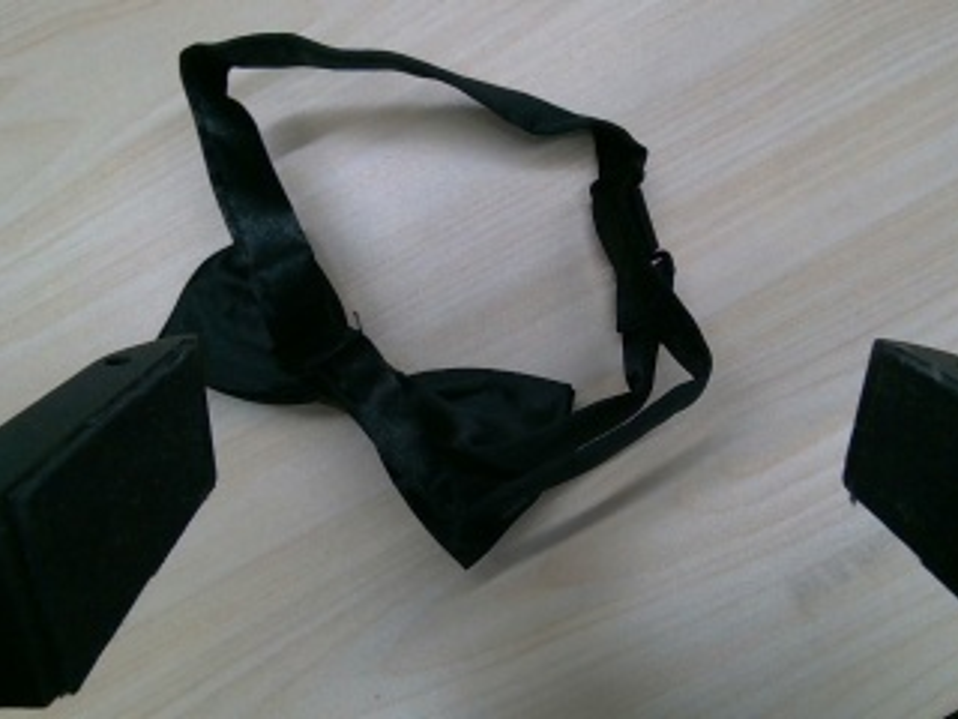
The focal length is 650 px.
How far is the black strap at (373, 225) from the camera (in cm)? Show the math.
Actual size ≈ 12.4 cm
Opposite edges: (190, 95), (653, 425)
Size in pixels = √((653 - 190)² + (425 - 95)²) = 569 px
Depth = focal length × actual size / size in pixels = 650 × 12.4 / 569 = 14.2 cm
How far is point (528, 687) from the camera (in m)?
0.157
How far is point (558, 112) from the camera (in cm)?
17.0
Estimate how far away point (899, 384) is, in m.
0.084
